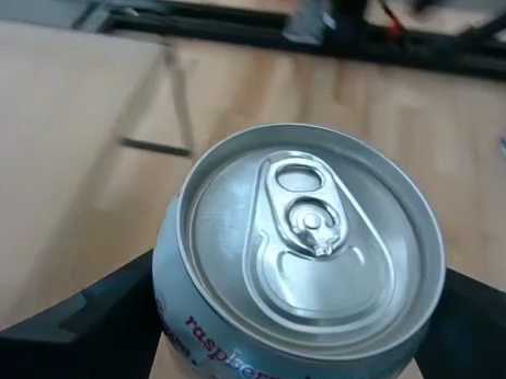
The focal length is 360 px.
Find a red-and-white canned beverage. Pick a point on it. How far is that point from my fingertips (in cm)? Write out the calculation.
Where the fingertips would meet: pixel (280, 263), depth ≈ 11.0 cm
Red-and-white canned beverage: pixel (299, 268), depth ≈ 7.5 cm
Ahead = object depth - fingertip depth = 7.5 - 11.0 = -3.5 cm
Right of the fingertips ≈ 0.1 cm
Down from the fingertips ≈ -0.5 cm
Straight-line distance = √(ahead² + right² + down²) = √((-3.5)² + 0.1² + (-0.5)²) = 3.5 cm
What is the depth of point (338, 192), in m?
0.088
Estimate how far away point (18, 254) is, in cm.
20.2
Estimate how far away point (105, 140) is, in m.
0.251
